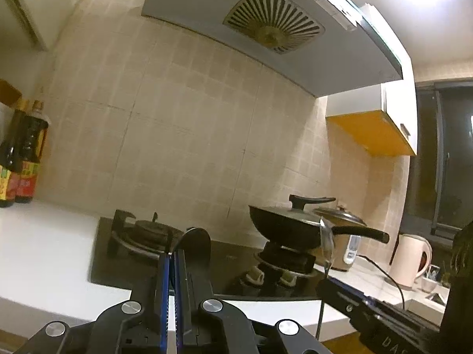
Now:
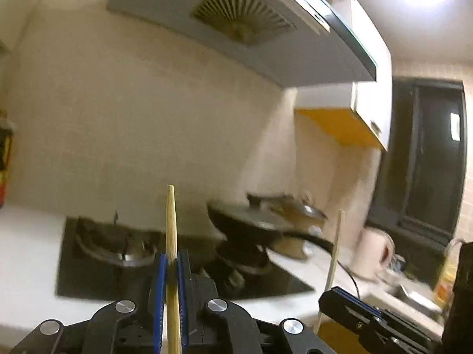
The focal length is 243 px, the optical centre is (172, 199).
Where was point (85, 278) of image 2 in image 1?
[123, 269]
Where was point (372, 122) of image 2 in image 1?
[401, 124]
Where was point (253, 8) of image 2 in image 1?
[283, 11]
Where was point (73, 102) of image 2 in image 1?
[110, 103]
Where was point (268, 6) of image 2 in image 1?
[297, 8]
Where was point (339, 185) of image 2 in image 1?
[372, 197]
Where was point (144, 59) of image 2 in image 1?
[181, 65]
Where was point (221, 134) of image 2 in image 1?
[258, 141]
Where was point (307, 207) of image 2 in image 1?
[346, 214]
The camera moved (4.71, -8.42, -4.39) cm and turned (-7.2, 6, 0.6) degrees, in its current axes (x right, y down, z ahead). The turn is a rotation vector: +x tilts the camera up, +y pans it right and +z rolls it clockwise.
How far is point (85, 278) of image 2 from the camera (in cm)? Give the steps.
Same point in image 1: (123, 269)
Lens distortion: too large to triangulate
Depth ~ 42.8 cm
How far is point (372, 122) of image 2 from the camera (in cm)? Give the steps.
Same point in image 1: (401, 124)
Lens distortion: too large to triangulate
Depth ~ 80.3 cm
